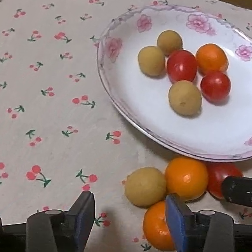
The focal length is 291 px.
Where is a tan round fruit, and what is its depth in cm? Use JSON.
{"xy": [145, 185], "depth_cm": 20.2}
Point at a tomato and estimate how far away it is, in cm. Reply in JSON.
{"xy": [222, 177], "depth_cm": 21.5}
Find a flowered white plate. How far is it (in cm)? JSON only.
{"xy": [229, 134], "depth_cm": 25.7}
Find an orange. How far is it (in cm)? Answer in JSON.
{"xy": [157, 229], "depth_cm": 19.1}
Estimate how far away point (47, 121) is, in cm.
23.7
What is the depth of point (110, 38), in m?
0.263
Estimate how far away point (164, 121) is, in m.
0.252
